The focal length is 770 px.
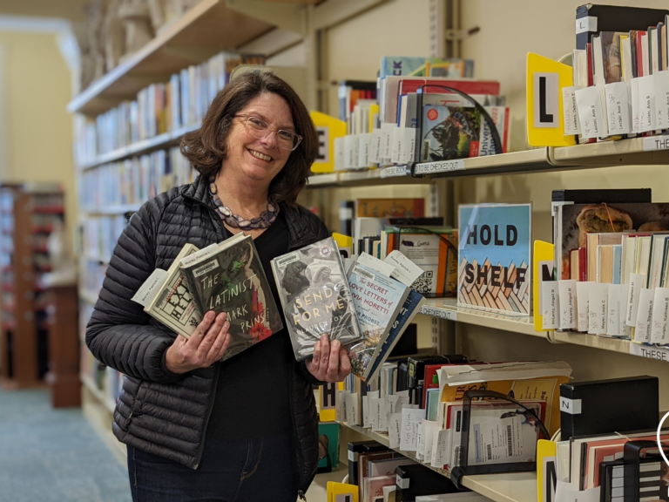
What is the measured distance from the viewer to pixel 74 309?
6.18 meters

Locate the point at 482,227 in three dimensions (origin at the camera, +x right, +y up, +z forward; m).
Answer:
(0.41, 0.07, 2.11)

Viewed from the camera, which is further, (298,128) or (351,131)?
(351,131)

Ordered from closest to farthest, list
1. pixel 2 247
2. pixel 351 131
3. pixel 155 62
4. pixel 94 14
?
1. pixel 351 131
2. pixel 155 62
3. pixel 94 14
4. pixel 2 247

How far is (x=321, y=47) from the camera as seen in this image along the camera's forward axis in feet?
11.0

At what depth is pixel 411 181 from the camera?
2.72m

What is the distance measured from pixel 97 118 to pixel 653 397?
16.5ft

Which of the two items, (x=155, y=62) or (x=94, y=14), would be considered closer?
(x=155, y=62)

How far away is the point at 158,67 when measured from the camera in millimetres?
4450

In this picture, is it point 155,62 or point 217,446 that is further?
point 155,62

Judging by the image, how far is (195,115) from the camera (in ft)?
12.0

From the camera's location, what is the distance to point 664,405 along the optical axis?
75.1 inches

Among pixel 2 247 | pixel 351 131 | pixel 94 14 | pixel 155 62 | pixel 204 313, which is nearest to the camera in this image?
pixel 204 313

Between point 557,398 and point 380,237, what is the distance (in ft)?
2.39

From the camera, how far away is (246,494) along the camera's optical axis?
1.69 m

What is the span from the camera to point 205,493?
1.67m

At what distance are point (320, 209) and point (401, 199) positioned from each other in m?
0.90

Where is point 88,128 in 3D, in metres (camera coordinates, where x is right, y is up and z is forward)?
(-1.97, 0.98, 6.08)

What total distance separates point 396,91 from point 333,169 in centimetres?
60

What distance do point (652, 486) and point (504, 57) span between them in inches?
55.3

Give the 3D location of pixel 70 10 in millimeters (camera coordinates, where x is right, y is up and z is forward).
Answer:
(-2309, 2104, 6640)

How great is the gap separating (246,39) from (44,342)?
4469 mm

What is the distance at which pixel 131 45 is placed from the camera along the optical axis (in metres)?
4.74
